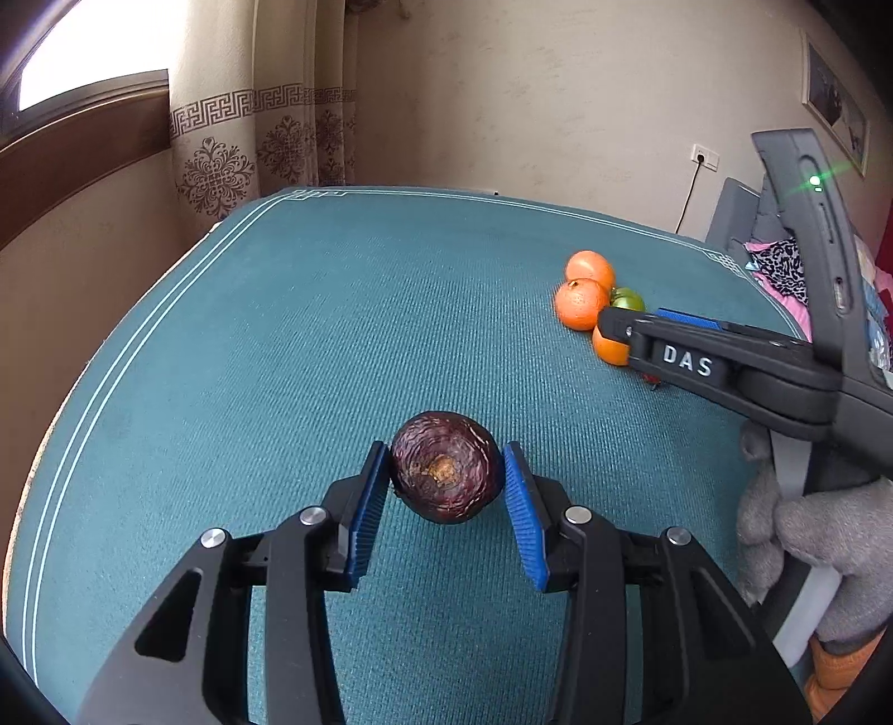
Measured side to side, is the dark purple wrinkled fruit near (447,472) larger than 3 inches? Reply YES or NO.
NO.
